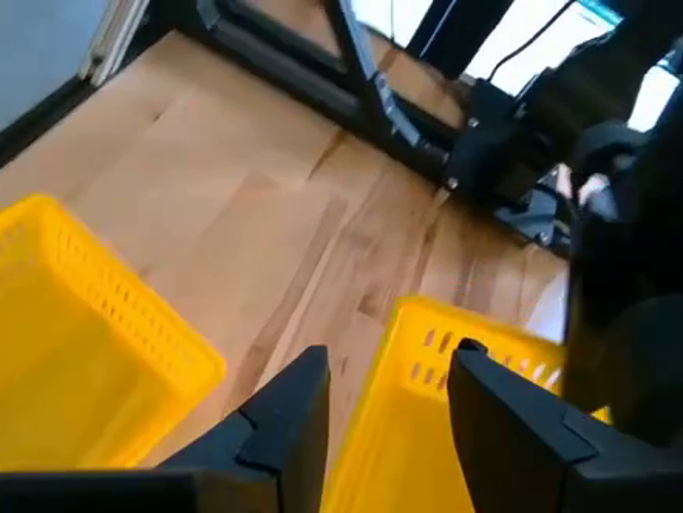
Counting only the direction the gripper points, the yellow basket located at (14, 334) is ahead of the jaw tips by 6.6 inches.
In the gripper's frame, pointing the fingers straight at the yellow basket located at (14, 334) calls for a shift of 8.1 inches left and 3.1 inches down.
